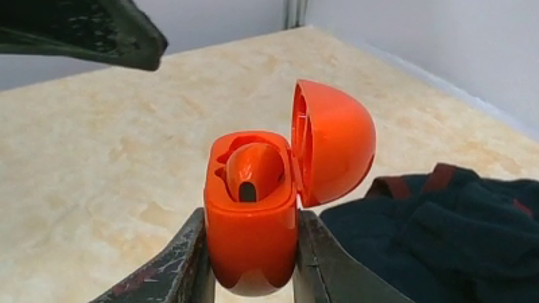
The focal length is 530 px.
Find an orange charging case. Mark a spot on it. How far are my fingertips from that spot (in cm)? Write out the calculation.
Where the fingertips would meet: pixel (261, 220), depth ≈ 14.9 cm
Orange charging case: pixel (258, 171), depth ≈ 12.5 cm
Forward = object depth - fingertip depth = 12.5 - 14.9 = -2.4 cm
Right of the fingertips ≈ 0.0 cm
Down from the fingertips ≈ -1.5 cm
Straight-line distance = √(forward² + right² + down²) = √((-2.4)² + 0.0² + (-1.5)²) = 2.8 cm
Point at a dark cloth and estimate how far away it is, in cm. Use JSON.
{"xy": [458, 239], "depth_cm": 38.7}
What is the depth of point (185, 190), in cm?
53.2
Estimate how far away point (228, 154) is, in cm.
13.7
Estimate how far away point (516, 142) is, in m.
0.654
